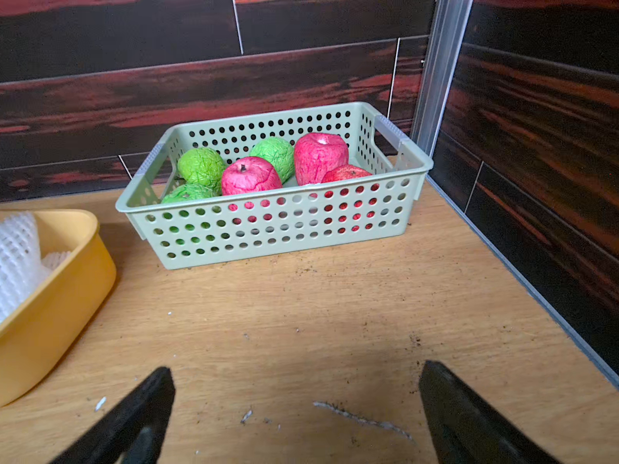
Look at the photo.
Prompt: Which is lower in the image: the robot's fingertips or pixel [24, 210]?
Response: The robot's fingertips.

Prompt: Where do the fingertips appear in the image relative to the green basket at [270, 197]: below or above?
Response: Below.

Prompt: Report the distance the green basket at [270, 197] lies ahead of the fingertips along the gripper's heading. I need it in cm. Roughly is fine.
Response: 17

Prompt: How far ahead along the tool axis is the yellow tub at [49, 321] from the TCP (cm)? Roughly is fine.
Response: 8

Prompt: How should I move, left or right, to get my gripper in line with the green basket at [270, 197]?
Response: left

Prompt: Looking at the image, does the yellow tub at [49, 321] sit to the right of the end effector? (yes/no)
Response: No.

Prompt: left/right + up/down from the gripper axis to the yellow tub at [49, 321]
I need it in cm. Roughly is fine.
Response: 19 left, 6 down

